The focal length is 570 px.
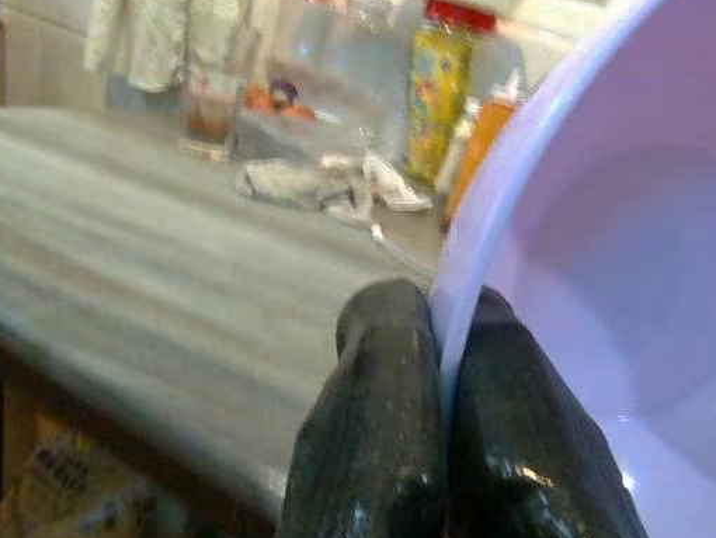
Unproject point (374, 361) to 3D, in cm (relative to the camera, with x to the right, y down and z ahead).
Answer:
(0.2, 1.1, 6.5)

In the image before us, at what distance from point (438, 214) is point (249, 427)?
50.6 cm

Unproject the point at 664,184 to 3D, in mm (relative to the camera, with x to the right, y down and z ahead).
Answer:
(64, -18, 117)

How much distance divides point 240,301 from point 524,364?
308 mm

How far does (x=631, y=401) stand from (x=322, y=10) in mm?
826

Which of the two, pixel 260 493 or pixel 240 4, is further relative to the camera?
pixel 240 4

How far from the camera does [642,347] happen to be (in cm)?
13.1

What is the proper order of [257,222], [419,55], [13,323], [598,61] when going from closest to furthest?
[598,61]
[13,323]
[257,222]
[419,55]

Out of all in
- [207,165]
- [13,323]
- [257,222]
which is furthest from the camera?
[207,165]

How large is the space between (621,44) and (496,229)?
0.03 m

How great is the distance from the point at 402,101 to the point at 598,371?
744mm

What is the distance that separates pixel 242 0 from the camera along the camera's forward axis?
3.043 ft

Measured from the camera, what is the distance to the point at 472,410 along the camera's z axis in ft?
0.20

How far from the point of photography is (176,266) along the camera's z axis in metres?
0.38

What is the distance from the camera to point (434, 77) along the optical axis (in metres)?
0.76

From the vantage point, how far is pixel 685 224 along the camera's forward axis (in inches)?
4.79

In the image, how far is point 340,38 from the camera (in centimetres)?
83.5

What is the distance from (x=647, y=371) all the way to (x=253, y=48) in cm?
59.9

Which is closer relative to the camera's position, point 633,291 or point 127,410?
point 633,291

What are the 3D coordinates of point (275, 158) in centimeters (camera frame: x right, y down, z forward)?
(-9.6, -12.9, 66.5)

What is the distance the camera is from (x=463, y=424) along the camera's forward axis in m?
0.06

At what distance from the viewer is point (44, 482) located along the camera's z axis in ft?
2.83

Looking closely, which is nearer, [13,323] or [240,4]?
[13,323]
